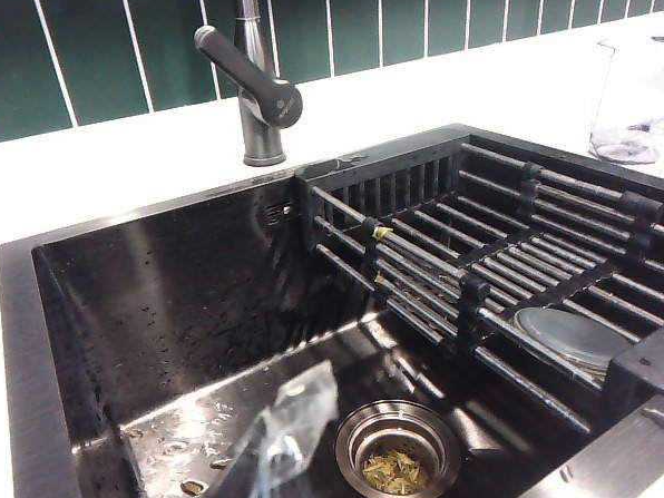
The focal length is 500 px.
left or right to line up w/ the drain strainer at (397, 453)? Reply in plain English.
Measured against the claw, the drain strainer at (397, 453) lies right.
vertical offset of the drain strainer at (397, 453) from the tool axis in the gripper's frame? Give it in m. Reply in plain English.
According to the wrist camera, the drain strainer at (397, 453) sits relative to the claw's center line at 0.309 m down.
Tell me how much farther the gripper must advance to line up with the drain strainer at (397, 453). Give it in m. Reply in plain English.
The approach-axis offset between the TCP and the drain strainer at (397, 453) is 0.243 m.
